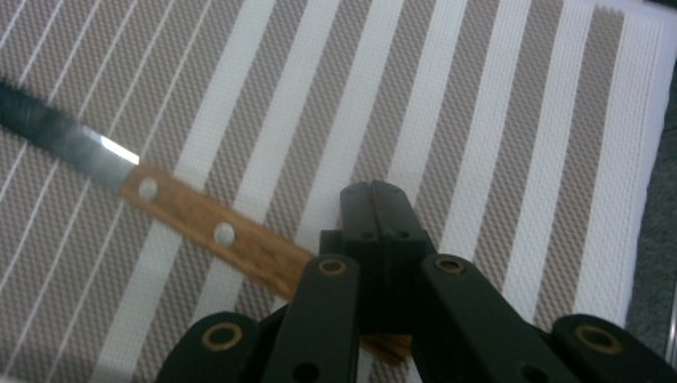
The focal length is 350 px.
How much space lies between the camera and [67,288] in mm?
107

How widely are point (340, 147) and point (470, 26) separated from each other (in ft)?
0.221

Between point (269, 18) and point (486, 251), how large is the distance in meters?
0.112

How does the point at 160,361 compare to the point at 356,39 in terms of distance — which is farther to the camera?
the point at 356,39

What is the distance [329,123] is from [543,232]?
0.262ft

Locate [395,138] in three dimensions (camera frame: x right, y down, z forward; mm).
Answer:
(20, -18, 119)

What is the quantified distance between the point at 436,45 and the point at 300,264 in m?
0.091

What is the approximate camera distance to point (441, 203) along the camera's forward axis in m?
0.115

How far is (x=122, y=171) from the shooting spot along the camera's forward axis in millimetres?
115

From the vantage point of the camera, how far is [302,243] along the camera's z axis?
112 mm

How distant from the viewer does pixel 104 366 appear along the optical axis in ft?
0.338

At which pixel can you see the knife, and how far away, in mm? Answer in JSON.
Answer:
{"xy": [168, 205], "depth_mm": 110}

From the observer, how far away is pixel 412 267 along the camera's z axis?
7.6cm

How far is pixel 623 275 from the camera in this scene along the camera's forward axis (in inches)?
4.43

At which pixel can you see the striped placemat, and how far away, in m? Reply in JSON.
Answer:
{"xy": [494, 120], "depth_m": 0.121}

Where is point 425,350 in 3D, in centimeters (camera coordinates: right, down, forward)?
(1.8, 3.2, 7.0)

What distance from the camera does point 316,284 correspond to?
0.065 m
